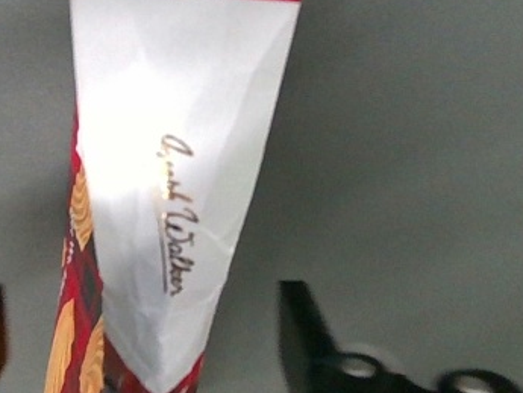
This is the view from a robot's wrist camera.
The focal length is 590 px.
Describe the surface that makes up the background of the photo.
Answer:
A plain grey surface
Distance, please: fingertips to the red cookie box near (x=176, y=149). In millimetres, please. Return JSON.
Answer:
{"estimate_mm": 73}
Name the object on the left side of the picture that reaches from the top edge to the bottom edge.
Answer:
A package of cookies
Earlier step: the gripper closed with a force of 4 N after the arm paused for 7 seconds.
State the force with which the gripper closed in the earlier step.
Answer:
4 N
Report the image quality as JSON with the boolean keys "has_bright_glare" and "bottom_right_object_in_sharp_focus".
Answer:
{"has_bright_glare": true, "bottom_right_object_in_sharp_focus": false}
